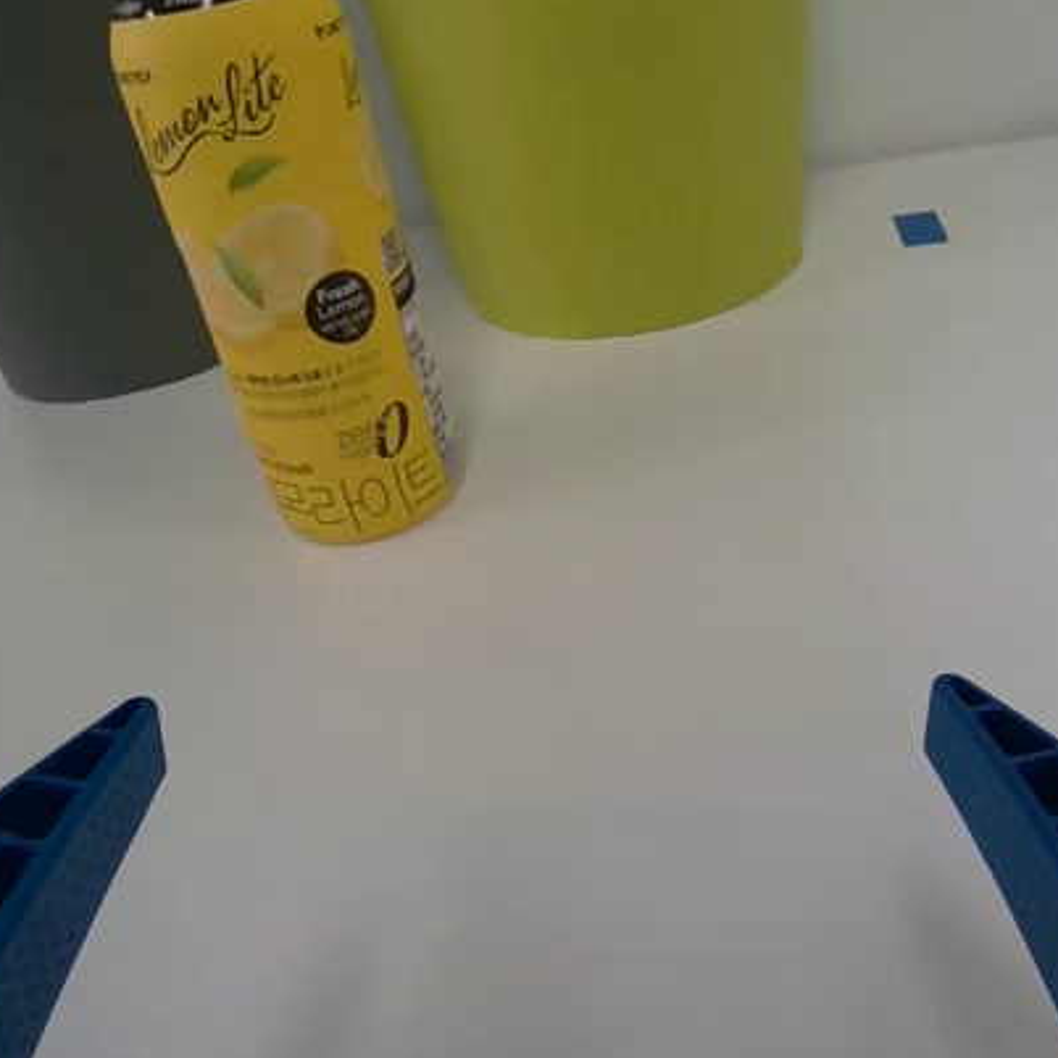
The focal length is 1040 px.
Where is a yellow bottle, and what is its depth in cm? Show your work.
Location: (288, 275)
Edges: (162, 205), (374, 134)
Size in pixels = sqrt((374 - 162)**2 + (205 - 134)**2) = 224 px
Real size ~ 6.1 cm
Depth = focal length * real size / size in pixels = 1040 * 6.1 / 224 = 28.3 cm
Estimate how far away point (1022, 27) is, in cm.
51.9
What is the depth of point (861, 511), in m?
0.30
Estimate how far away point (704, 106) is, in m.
0.38
